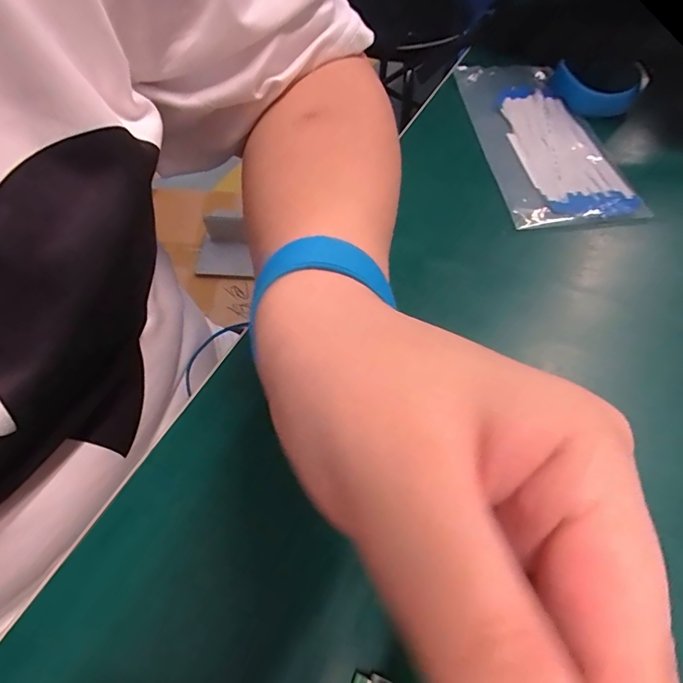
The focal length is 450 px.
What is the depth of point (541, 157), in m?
0.288
